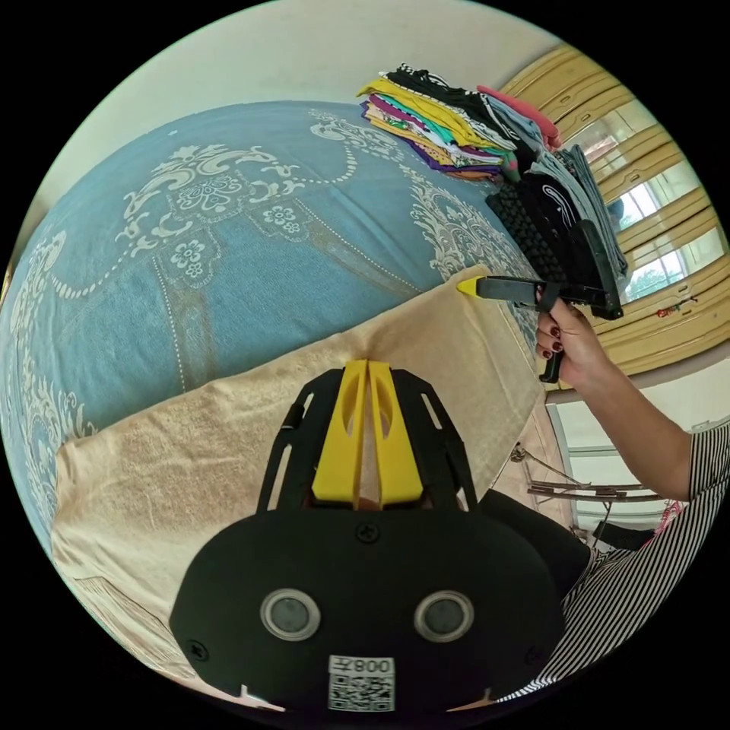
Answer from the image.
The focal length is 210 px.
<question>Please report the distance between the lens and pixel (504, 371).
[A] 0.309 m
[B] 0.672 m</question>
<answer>A</answer>
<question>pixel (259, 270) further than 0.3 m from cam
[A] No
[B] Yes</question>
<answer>A</answer>
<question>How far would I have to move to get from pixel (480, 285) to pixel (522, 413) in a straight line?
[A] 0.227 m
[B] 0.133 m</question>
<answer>A</answer>
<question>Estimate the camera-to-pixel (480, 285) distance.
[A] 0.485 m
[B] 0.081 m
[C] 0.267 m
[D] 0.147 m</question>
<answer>C</answer>
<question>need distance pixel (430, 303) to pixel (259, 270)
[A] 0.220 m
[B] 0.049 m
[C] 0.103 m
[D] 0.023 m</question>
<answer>A</answer>
